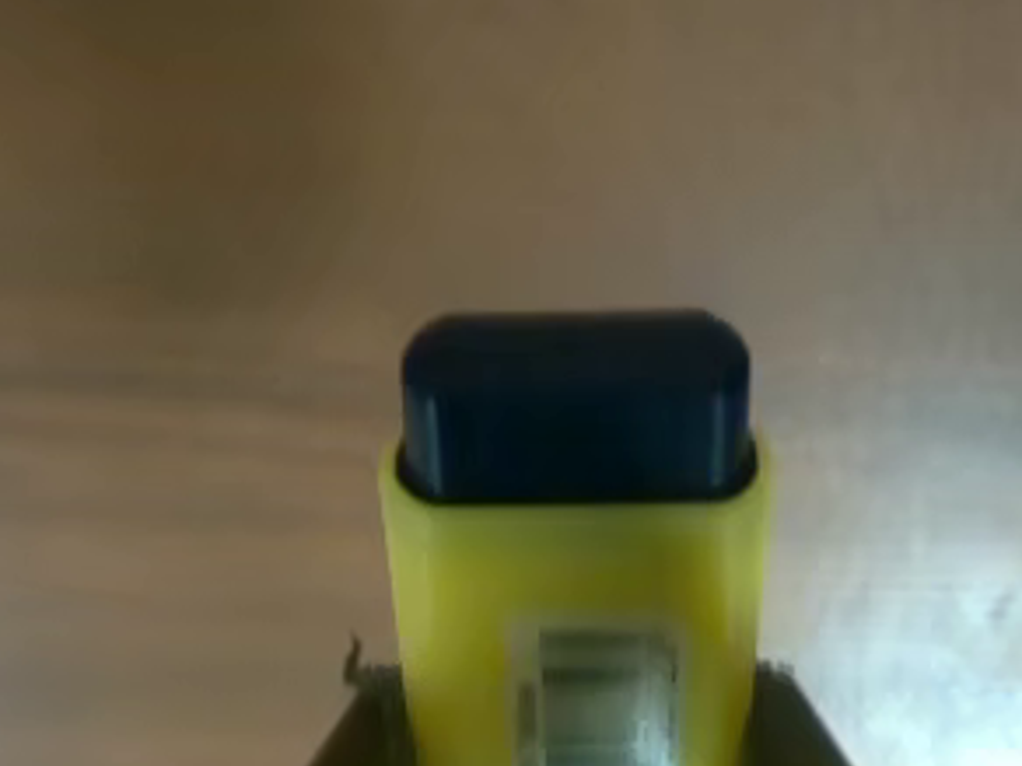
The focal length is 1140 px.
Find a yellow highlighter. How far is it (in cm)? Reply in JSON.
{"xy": [575, 470], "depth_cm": 7.2}
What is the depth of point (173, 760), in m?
0.242
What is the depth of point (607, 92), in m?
0.210
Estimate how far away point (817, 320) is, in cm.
22.1
